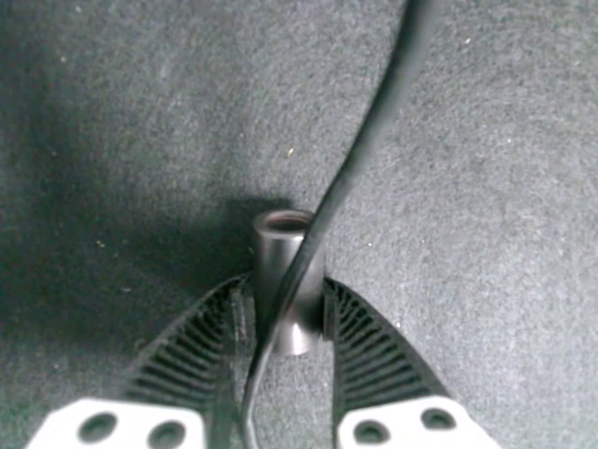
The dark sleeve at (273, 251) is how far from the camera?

10.6 centimeters

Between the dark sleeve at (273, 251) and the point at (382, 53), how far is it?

6.3 centimeters

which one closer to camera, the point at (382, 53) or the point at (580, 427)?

the point at (382, 53)

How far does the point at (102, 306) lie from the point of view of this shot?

12.2 centimeters

